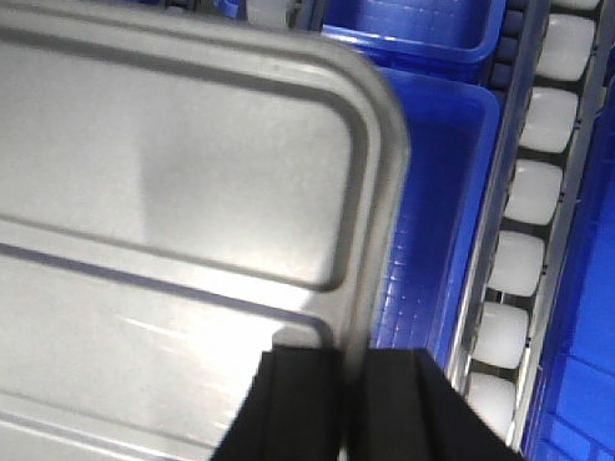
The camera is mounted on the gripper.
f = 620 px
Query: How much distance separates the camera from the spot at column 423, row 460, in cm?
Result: 8.7
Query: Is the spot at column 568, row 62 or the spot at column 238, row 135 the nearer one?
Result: spot at column 238, row 135
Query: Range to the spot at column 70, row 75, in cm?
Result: 13.3
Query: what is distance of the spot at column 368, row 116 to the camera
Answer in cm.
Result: 11.9
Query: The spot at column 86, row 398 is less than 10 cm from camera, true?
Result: nope
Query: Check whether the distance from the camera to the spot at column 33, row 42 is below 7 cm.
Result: nope
